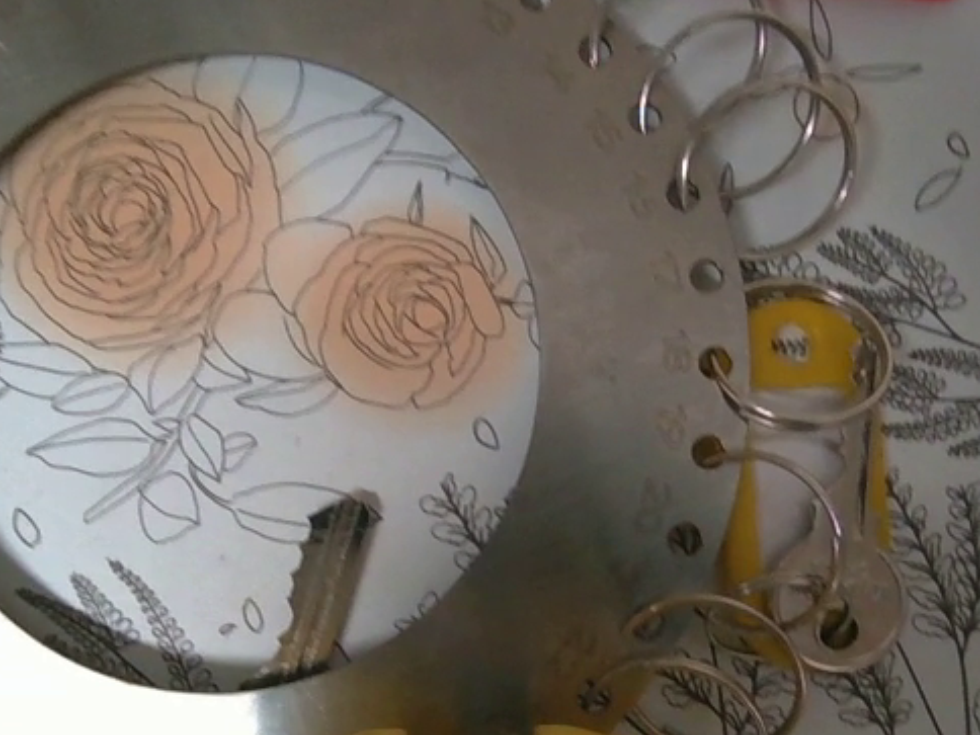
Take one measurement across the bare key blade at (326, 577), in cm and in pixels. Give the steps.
Physical span ≈ 2.8 cm
Endpoints: (284, 681), (363, 490)
Span in the image = √((363 - 284)² + (681 - 490)²) = 207 px
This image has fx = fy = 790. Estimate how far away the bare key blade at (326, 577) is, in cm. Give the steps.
Depth = focal length × physical span / span in the image = 790 × 2.8 / 207 = 10.7 cm
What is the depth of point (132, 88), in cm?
11.3
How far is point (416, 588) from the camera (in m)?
0.108
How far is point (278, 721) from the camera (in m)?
0.107
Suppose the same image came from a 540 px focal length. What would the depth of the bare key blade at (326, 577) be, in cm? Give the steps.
Depth = focal length × physical span / span in the image = 540 × 2.8 / 207 = 7.3 cm
